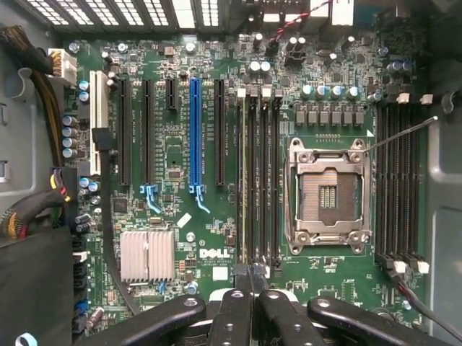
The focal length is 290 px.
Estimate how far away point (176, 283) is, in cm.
25.2
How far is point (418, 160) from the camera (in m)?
0.251
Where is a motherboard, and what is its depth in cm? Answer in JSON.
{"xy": [242, 132], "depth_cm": 22.5}
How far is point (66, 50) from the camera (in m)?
0.246
